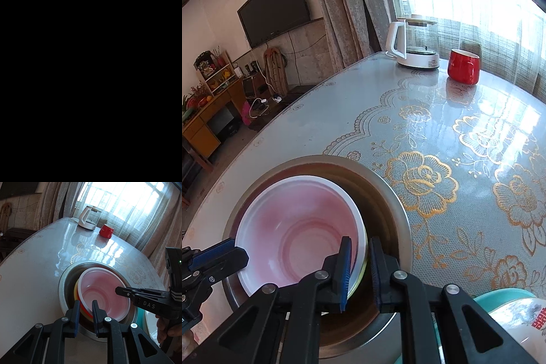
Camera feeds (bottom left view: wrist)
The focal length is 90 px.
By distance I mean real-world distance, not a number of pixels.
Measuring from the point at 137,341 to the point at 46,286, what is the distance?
7.45 inches

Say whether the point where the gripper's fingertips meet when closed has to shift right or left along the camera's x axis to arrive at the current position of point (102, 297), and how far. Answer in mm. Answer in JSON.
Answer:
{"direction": "right", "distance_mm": 37}

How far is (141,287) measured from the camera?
34.2 cm

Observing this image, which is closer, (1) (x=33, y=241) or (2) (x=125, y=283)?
(2) (x=125, y=283)

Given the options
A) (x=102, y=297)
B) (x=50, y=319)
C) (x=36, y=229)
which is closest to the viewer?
(x=50, y=319)

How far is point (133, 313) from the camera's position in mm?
156

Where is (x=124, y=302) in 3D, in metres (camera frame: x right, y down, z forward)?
(0.073, 0.061, 0.165)

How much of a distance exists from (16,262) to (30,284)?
92 mm

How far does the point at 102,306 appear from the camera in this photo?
187 mm

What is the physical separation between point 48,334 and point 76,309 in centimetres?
4.3

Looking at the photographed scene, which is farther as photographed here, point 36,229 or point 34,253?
point 36,229

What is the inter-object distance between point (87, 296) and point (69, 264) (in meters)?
0.113

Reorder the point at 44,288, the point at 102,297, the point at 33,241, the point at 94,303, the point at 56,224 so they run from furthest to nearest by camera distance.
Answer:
1. the point at 56,224
2. the point at 33,241
3. the point at 102,297
4. the point at 44,288
5. the point at 94,303

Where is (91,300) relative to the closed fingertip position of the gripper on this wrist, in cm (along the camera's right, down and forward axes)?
(1.1, 1.9, 6.0)

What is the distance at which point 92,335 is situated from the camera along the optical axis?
94 millimetres

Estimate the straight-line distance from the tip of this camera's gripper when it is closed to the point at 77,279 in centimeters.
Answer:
5.8

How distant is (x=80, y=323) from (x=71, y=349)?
0.228 feet

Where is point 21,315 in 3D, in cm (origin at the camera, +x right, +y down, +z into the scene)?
(-12.9, 7.7, 10.7)

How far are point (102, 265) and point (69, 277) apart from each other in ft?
0.312

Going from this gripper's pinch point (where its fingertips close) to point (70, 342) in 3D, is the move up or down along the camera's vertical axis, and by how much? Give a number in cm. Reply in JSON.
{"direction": "down", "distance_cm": 8.1}

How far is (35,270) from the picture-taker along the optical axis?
187mm

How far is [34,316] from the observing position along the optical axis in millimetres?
119

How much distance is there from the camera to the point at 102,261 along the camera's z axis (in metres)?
0.335

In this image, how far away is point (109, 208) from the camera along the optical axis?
0.825m

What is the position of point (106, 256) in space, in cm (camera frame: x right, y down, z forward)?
(7.3, -7.8, 38.6)

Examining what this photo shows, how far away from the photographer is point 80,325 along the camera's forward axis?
100 mm

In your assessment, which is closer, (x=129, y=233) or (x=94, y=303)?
(x=94, y=303)
